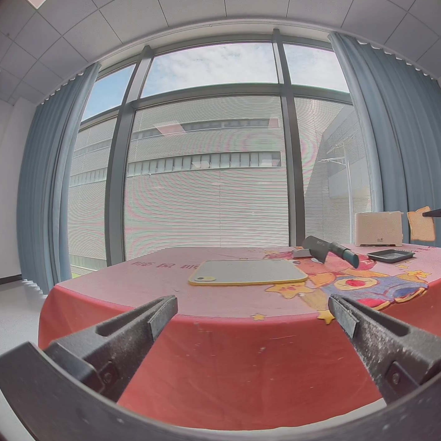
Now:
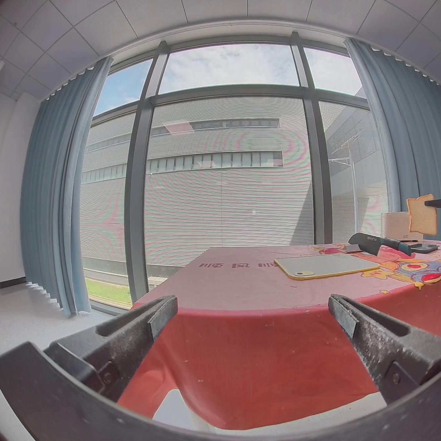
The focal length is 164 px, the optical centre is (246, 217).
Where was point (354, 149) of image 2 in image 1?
[335, 146]
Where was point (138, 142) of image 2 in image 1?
[118, 146]
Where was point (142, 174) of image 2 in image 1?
[122, 177]
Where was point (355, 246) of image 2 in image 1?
[306, 251]
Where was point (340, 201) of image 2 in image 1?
[318, 201]
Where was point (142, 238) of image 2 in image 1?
[122, 238]
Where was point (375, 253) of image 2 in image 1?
[323, 260]
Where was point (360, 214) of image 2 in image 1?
[341, 216]
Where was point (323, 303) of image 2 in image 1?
hidden
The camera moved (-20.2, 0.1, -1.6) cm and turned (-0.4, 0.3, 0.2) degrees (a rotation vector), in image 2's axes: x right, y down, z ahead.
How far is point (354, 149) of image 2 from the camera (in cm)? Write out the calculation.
In image 1: (335, 146)
Lens distortion: too large to triangulate
Depth ≈ 113.0 cm
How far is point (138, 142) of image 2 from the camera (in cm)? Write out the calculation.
In image 1: (118, 146)
Lens distortion: too large to triangulate
Depth ≈ 105.1 cm
